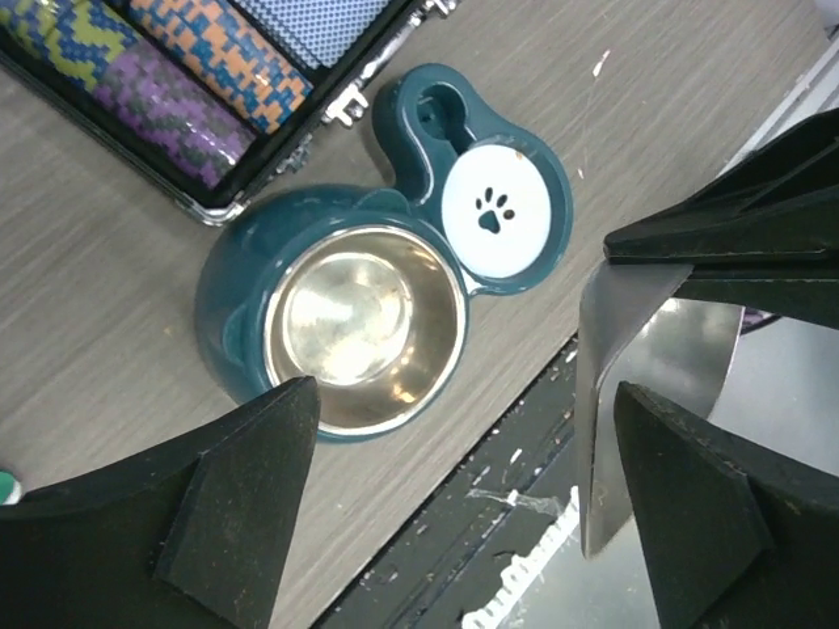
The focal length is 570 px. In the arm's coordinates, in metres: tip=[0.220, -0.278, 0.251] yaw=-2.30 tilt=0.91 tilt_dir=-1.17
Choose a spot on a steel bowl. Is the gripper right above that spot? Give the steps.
Steel bowl: pixel (365, 330)
Where the gripper would land: (300, 326)
Offset right in the image ≈ 0.040 m
Offset up in the image ≈ -0.006 m
Image right, in the arm's axes = (cos(yaw), sin(yaw)) = (cos(-2.30), sin(-2.30)) = (-0.666, -0.746)
Image up, in the arm's axes = (-sin(yaw), cos(yaw)) = (0.746, -0.666)
Move = offset right × image right + offset up × image up = 0.040 × (-0.666, -0.746) + (-0.006) × (0.746, -0.666) = (-0.031, -0.026) m
Goal = tip + move = (0.220, -0.278) + (-0.031, -0.026) = (0.189, -0.304) m
Length of the move = √((-0.031)² + (-0.026)²) = 0.040 m
Lined up (within 0.02 m)? 0.040 ≥ 0.02, so no
